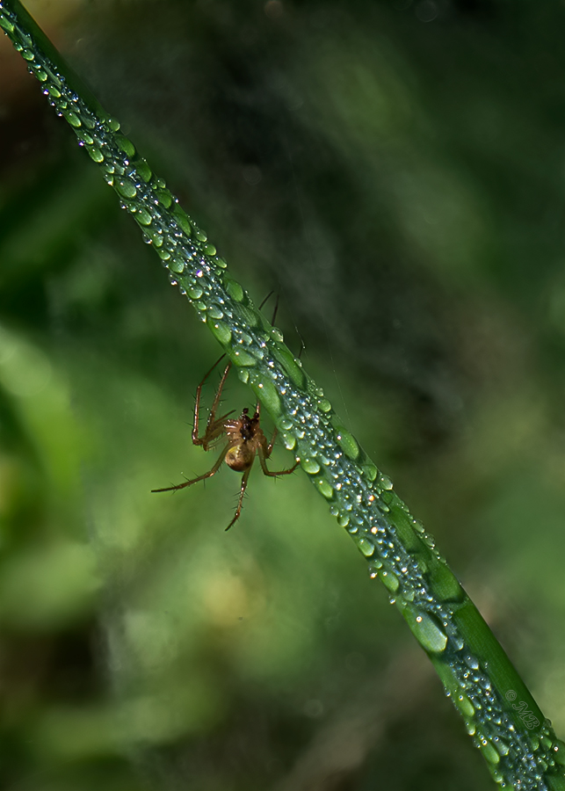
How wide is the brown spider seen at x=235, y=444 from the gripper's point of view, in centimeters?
1.1cm

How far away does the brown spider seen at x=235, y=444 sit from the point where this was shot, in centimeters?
5.7cm

